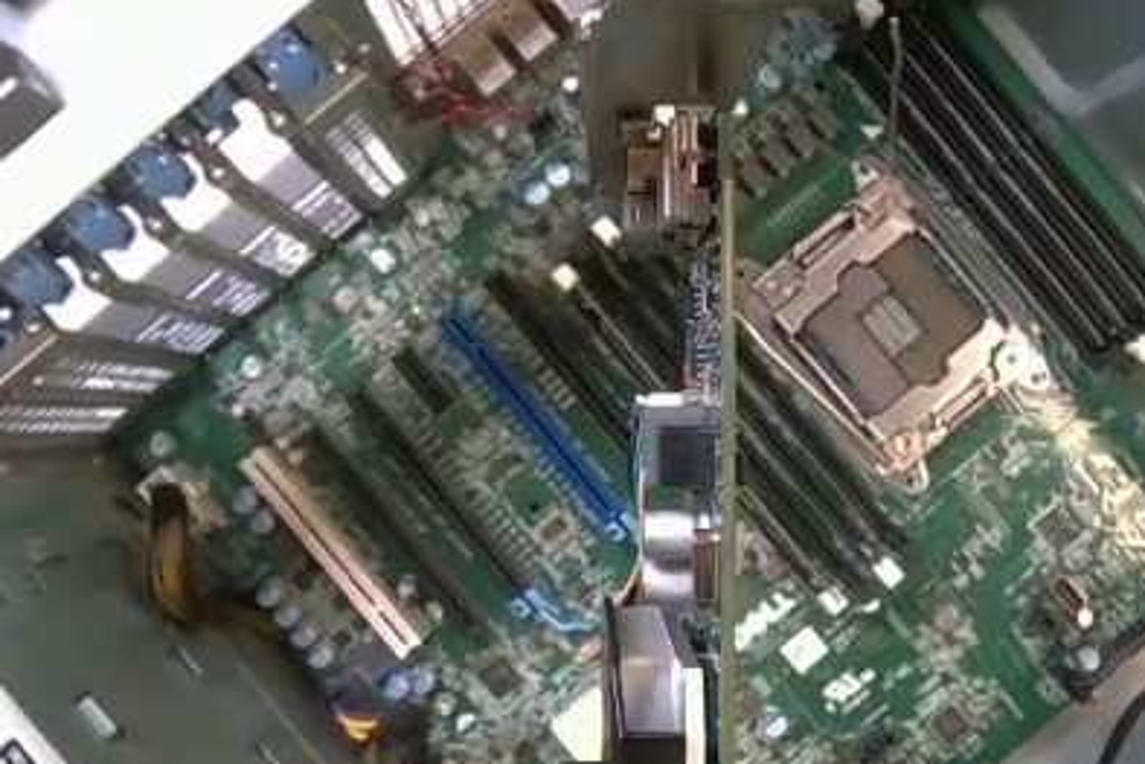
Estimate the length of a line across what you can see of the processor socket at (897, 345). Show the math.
True size ≈ 8.3 cm
Opposite edges: (806, 238), (963, 422)
Size in the image = √((963 - 806)² + (422 - 238)²) = 242 px
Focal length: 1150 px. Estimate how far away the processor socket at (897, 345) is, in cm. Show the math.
Depth = focal length × true size / size in the image = 1150 × 8.3 / 242 = 39.4 cm
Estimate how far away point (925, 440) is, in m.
0.394
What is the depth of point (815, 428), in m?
0.395
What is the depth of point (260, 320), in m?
0.395
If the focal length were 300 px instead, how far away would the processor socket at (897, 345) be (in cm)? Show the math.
Depth = focal length × true size / size in the image = 300 × 8.3 / 242 = 10.3 cm
